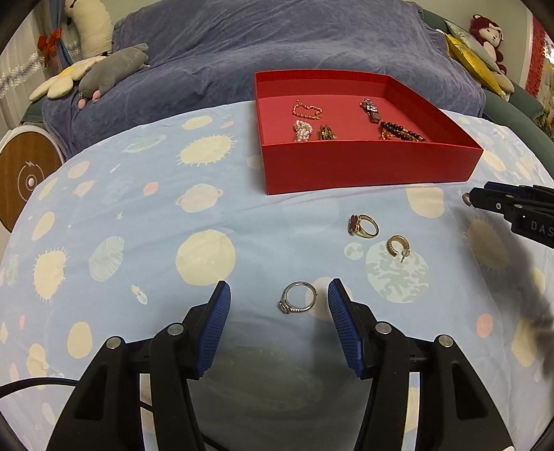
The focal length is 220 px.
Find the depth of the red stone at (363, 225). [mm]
163mm.
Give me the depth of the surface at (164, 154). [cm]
24.6cm.
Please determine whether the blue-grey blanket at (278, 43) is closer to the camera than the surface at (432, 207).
Nope.
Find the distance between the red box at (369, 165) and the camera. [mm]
171mm.
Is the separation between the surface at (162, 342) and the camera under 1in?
Nope.
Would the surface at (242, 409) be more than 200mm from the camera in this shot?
Nope.
